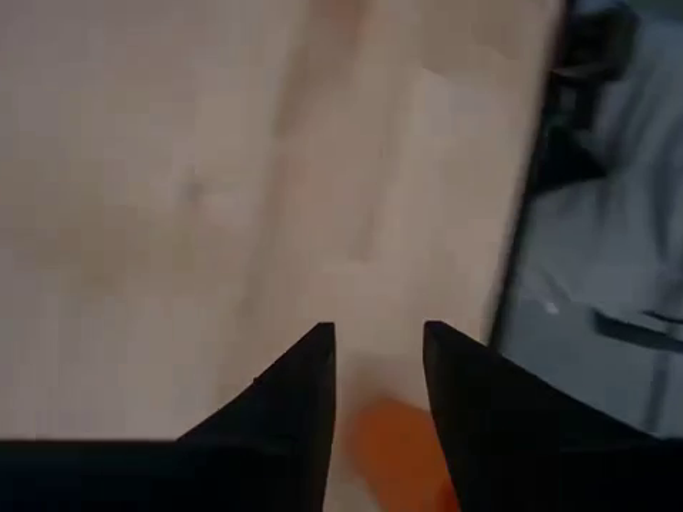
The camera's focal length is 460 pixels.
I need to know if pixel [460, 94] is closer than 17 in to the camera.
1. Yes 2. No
1
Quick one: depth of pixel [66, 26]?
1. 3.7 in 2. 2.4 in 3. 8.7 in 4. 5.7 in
3
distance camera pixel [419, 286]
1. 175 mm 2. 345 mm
2
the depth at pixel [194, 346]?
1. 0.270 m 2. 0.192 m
1
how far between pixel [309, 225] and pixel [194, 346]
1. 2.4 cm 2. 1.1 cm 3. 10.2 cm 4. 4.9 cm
3
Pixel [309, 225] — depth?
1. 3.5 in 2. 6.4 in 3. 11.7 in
3
